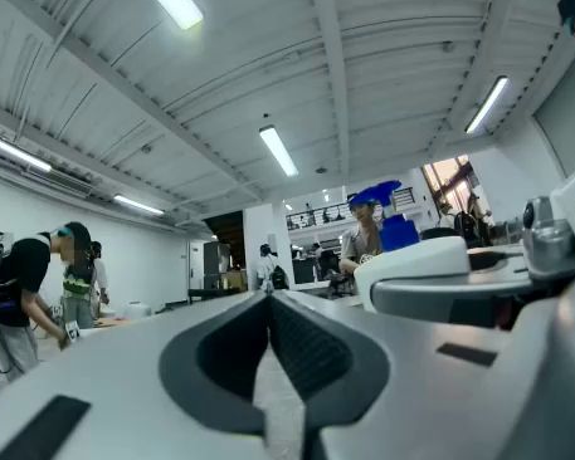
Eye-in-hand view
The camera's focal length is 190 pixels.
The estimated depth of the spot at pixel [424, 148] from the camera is 3.3 m.
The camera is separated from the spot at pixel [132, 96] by 1.2 m.
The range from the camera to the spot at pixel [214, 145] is 2.3 m.
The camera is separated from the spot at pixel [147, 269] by 4.2 m.
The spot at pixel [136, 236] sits 4.0 m from the camera.
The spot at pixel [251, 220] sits 4.5 m from the camera.
